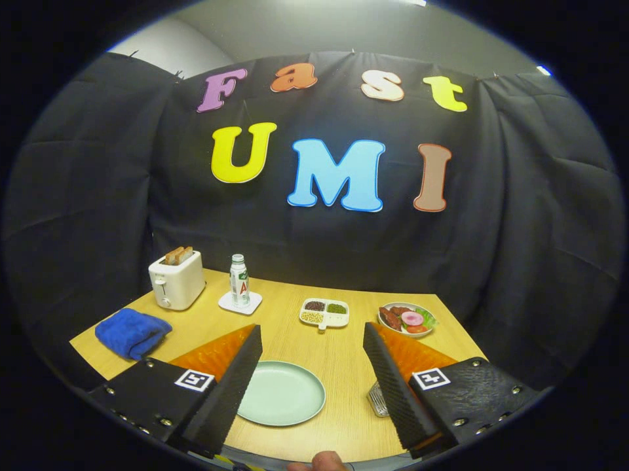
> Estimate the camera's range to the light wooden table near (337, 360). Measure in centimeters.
44.3 centimeters
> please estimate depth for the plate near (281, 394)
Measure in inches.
12.3 inches
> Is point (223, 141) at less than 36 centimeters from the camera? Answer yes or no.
no
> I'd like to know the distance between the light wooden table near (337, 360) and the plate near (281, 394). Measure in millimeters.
181 millimeters
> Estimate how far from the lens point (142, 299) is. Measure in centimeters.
56.3 centimeters
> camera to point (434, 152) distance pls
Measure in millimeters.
709 millimeters
